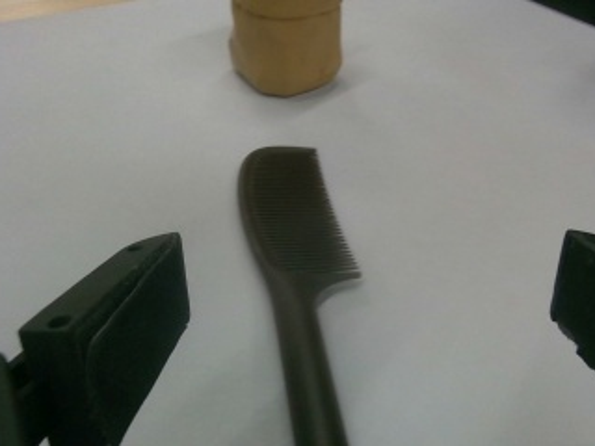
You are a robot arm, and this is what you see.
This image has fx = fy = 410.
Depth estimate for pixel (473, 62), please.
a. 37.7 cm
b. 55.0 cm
a.
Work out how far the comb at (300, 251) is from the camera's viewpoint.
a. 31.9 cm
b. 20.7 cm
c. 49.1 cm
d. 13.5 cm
b.
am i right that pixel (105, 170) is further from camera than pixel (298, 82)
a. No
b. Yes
a.
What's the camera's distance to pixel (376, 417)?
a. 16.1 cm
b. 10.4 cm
a.
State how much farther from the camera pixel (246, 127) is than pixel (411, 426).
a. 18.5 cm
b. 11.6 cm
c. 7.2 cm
b.
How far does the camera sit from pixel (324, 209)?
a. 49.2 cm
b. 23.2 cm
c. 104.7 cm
b.
